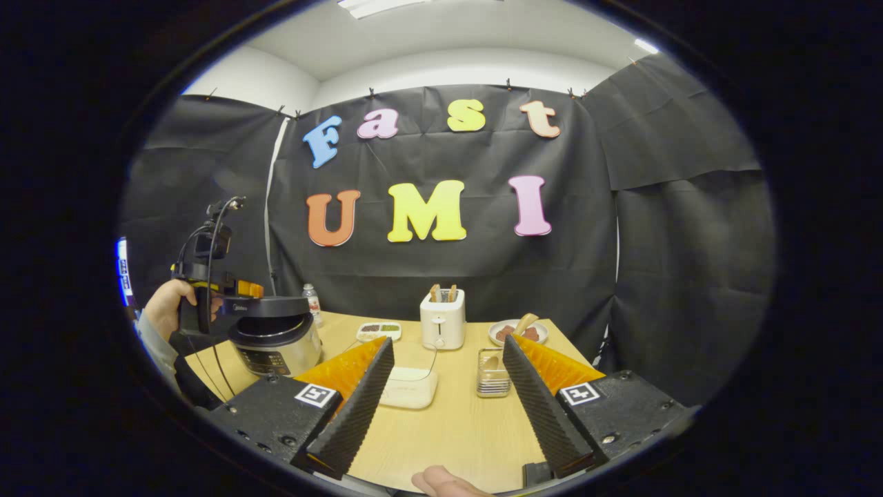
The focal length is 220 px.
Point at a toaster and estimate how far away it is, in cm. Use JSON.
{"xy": [443, 319], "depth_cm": 61.2}
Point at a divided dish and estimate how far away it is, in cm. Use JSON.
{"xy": [379, 331], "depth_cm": 74.6}
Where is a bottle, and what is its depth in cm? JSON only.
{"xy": [312, 302], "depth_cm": 72.2}
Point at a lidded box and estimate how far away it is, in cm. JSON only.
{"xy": [408, 386], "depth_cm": 40.1}
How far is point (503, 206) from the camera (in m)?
0.945
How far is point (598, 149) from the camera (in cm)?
85.7
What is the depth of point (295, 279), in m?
0.972
